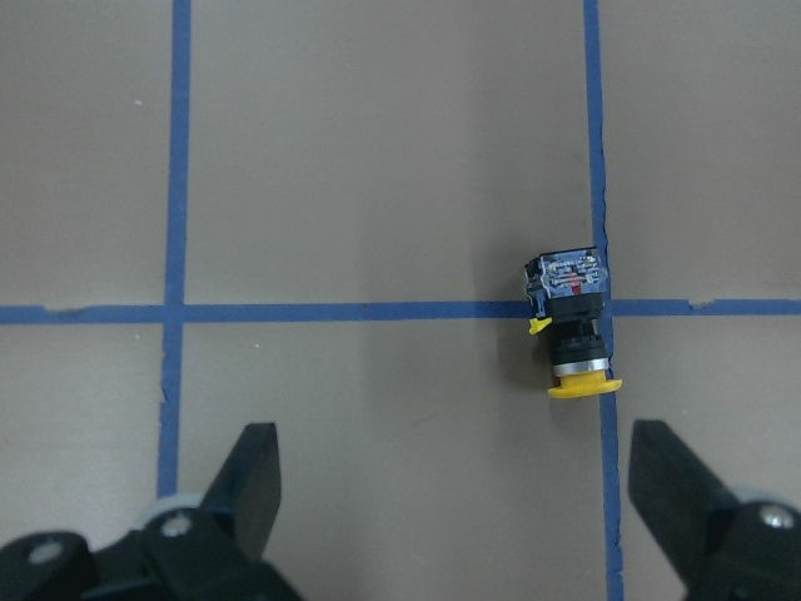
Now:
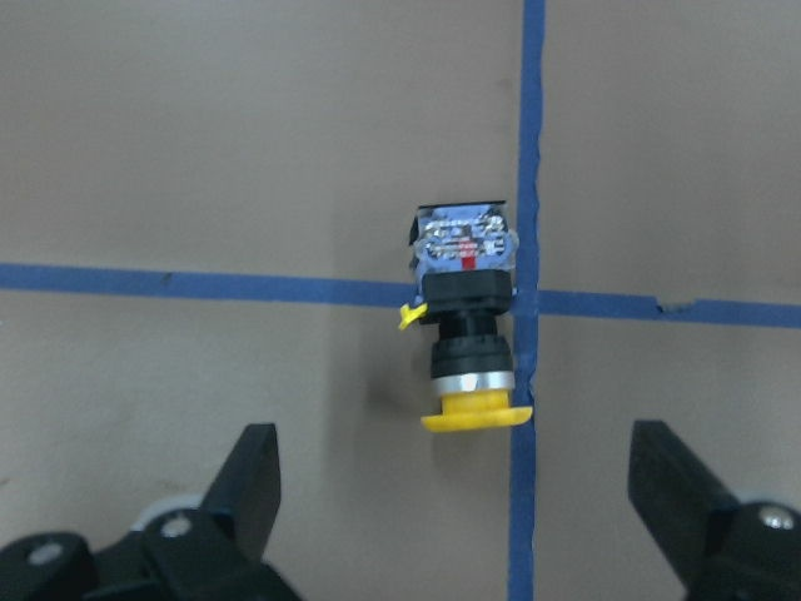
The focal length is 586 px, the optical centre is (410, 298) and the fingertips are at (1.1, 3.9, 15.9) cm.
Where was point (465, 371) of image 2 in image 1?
[579, 360]
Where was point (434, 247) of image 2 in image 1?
[554, 280]
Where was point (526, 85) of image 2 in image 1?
[593, 155]
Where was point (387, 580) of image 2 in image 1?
[522, 495]
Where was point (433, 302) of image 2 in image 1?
[555, 316]
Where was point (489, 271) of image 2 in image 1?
[590, 294]
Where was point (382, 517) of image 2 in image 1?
[518, 455]
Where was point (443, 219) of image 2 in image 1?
[557, 261]
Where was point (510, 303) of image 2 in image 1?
[601, 312]
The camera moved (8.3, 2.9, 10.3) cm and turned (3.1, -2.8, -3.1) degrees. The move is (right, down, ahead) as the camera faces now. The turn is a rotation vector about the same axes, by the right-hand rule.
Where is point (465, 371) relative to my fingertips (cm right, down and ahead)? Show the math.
Same point in image 1: (579, 360)
Lens distortion: small
Corrected for the turn = (579, 360) rotated by (-3.1, 2.8, 3.1) degrees = (607, 404)
Shift in x = 607 - 465 = 142 px
Pixels from centre = 607 - 410 = 197 px
Depth = (focal length · move right - pixels from centre · move ahead) / shift = (586 · 8.3 - 197 · 10.3) / 142 = (4863.8 - 2029.1) / 142 = 2834.7 / 142 = 20.0 cm
Right of the camera = (x - centre x) · depth / focal length = (465 - 410) · 20.0 / 586 = 1.9 cm
Down from the camera = (y - centre y) · depth / focal length = (371 - 298) · 20.0 / 586 = 2.5 cm
Offset = (right, down, depth) - fingertips = (1.9, 2.5, 20.0) - (1.1, 3.9, 15.9) = (0.8, -1.4, 4.1) cm
Between the fingers? no
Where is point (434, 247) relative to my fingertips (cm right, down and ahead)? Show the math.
Same point in image 1: (554, 280)
Lens distortion: small
Corrected for the turn = (554, 280) rotated by (-3.1, 2.8, 3.1) degrees = (585, 320)
Shift in x = 585 - 434 = 151 px
Pixels from centre = 585 - 410 = 175 px
Depth = (focal length · move right - pixels from centre · move ahead) / shift = (586 · 8.3 - 175 · 10.3) / 151 = (4863.8 - 1802.5) / 151 = 3061.3 / 151 = 20.3 cm
Right of the camera = (x - centre x) · depth / focal length = (434 - 410) · 20.3 / 586 = 0.8 cm
Down from the camera = (y - centre y) · depth / focal length = (247 - 298) · 20.3 / 586 = -1.8 cm
Offset = (right, down, depth) - fingertips = (0.8, -1.8, 20.3) - (1.1, 3.9, 15.9) = (-0.3, -5.7, 4.4) cm
Between the fingers? no
